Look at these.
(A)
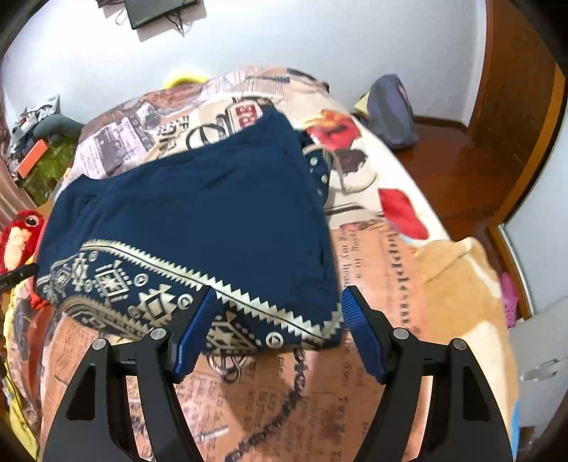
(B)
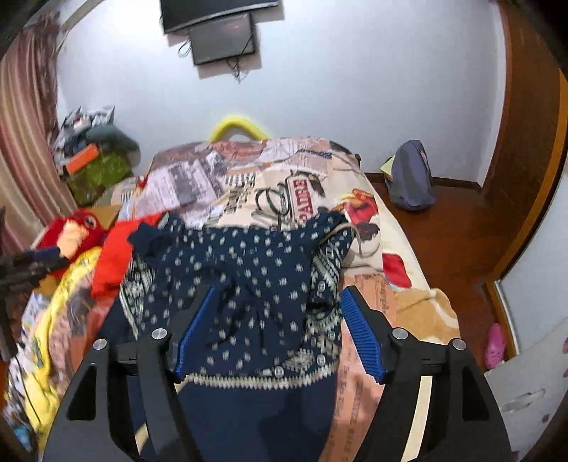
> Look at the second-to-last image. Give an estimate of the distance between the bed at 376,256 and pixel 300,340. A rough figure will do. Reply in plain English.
The direct distance between the bed at 376,256 and pixel 300,340 works out to 108 millimetres.
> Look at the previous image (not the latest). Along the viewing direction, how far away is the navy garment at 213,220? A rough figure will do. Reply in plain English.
The camera sees the navy garment at 213,220 at a depth of 168 millimetres.
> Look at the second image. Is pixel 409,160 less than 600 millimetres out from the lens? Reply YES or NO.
NO
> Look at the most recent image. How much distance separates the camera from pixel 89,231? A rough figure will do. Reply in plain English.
As far as I can tell, pixel 89,231 is 561 millimetres from the camera.
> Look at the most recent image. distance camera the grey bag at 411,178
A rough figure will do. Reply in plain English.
The camera's distance to the grey bag at 411,178 comes out to 1167 millimetres.
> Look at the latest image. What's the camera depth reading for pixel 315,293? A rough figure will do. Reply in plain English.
The range from the camera to pixel 315,293 is 312 millimetres.
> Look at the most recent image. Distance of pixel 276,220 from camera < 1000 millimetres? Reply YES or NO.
YES
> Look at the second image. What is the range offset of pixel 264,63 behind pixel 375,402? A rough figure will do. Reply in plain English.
Relative to pixel 375,402, pixel 264,63 is further back by 806 millimetres.
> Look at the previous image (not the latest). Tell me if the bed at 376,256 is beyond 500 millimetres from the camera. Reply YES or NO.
NO
